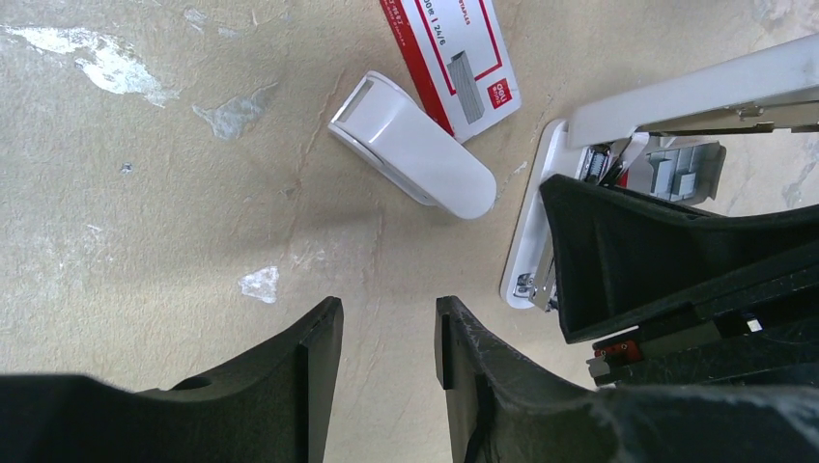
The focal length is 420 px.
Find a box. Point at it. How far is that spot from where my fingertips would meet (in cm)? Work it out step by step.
Where the fingertips would meet: at (393, 305), depth ≈ 14.8 cm
Box: at (444, 29), depth ≈ 15.8 cm
Forward = object depth − fingertip depth = 15.8 − 14.8 = 1.0 cm
Right of the fingertips ≈ 1.9 cm
Down from the fingertips ≈ -10.4 cm
Straight-line distance = √(forward² + right² + down²) = √(1.0² + 1.9² + (-10.4)²) = 10.6 cm
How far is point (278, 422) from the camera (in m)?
0.07
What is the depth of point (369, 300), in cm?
20.3
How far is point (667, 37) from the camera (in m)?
0.23
